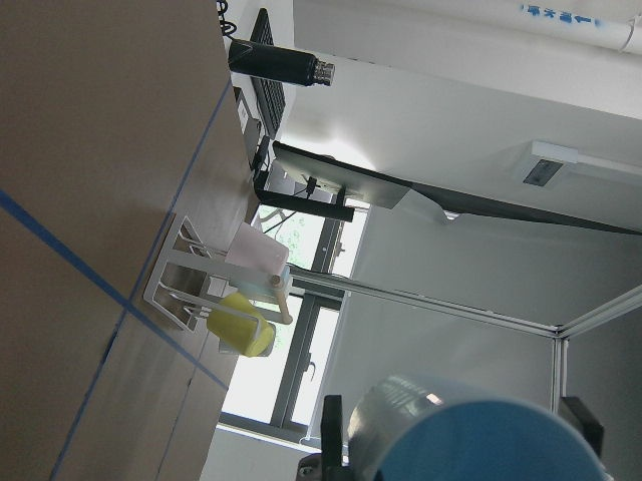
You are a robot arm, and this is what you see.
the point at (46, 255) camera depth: 41 cm
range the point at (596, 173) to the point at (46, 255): 276 cm
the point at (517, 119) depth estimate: 236 cm
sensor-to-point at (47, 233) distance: 41 cm
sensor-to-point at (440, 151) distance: 274 cm
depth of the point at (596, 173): 252 cm
